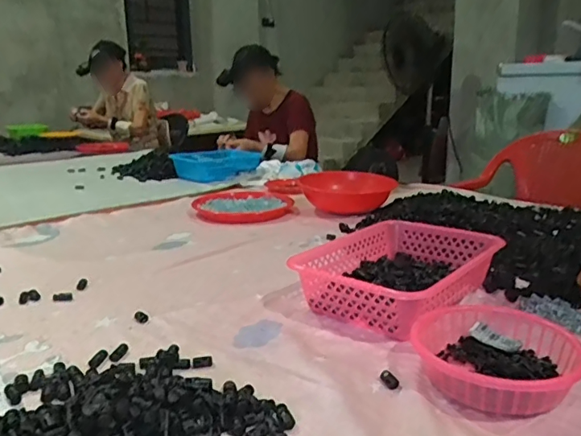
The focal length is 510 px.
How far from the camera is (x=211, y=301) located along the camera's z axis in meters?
0.749

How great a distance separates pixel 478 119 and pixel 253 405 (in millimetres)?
1972

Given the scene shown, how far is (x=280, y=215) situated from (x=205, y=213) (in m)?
0.176

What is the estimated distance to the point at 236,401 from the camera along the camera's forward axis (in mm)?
494

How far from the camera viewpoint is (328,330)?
66.5 cm

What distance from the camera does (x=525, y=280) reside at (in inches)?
30.97

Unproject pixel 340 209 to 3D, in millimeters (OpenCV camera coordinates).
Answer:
(116, -20, 1186)

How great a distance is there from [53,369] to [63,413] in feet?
0.430

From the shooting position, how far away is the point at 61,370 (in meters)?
0.569

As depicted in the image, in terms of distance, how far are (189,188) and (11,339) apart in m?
0.901

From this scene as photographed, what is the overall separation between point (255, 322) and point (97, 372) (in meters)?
0.205

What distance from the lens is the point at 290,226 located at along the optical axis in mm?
1112

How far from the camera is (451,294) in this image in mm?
690

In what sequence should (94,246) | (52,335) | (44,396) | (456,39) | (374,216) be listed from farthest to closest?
(456,39), (374,216), (94,246), (52,335), (44,396)

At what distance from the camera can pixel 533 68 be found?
2.075 meters

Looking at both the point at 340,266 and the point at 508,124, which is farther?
the point at 508,124

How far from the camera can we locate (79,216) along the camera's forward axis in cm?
116.4

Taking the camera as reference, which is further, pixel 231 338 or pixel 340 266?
pixel 340 266

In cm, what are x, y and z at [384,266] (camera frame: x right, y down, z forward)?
(14.1, 7.3, 77.3)

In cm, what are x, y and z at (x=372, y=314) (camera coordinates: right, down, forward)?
(10.2, 12.1, 64.1)

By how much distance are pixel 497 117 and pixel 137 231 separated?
156.5 cm

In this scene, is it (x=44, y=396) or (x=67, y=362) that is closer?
(x=44, y=396)

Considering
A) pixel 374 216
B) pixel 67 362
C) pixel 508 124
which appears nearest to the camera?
pixel 67 362
